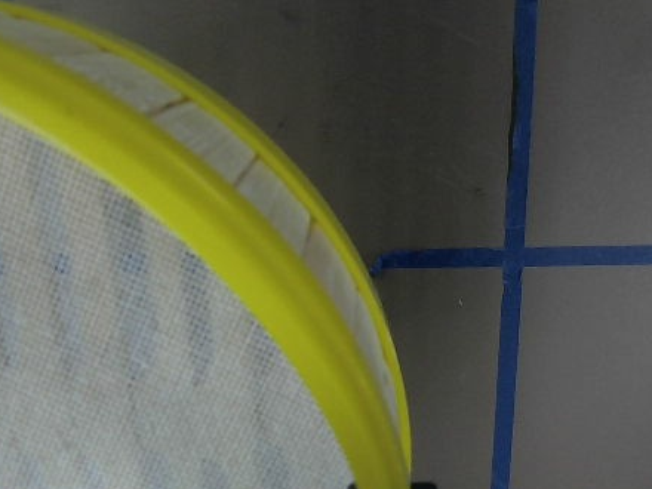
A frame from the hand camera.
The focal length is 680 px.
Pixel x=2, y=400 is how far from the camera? 14.7 centimeters
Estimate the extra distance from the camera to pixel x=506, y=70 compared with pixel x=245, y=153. 18.8 centimeters
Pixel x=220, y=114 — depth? 13.2 centimeters
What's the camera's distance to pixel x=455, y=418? 35.7 centimeters
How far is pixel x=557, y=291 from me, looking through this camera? 33.9 centimeters
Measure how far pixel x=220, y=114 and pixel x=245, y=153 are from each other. 1.1 centimeters
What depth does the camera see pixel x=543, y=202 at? 32.9 centimeters
